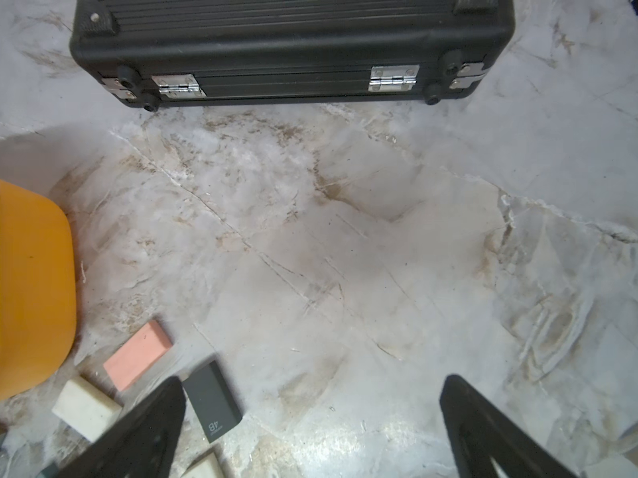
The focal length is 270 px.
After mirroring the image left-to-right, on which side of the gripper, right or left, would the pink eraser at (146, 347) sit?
right
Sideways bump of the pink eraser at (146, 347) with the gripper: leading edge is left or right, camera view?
left
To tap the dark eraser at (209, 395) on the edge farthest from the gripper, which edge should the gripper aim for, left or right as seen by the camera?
left
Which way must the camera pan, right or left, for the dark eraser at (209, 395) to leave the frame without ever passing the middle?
right
